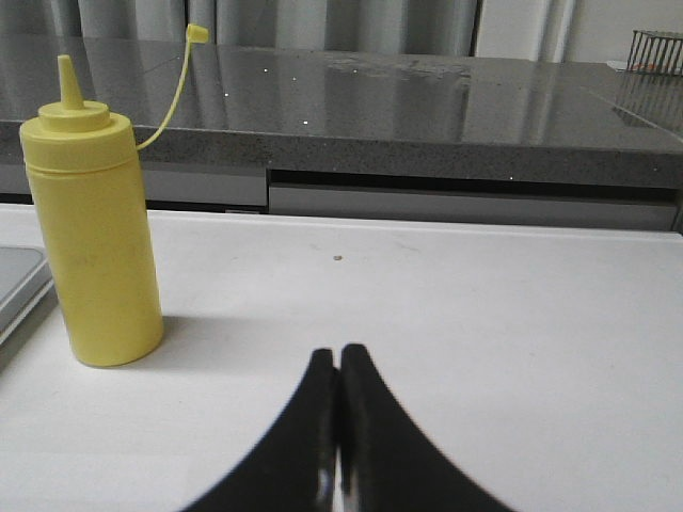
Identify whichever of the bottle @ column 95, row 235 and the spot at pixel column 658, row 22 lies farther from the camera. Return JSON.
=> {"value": "spot at pixel column 658, row 22"}
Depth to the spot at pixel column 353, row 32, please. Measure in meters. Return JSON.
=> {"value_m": 1.129}
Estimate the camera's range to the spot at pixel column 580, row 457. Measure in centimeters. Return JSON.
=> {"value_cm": 31.3}
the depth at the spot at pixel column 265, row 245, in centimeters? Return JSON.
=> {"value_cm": 53.1}
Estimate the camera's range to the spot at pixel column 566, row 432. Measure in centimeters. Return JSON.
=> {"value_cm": 33.0}
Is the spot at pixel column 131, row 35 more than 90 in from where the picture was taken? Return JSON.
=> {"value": false}
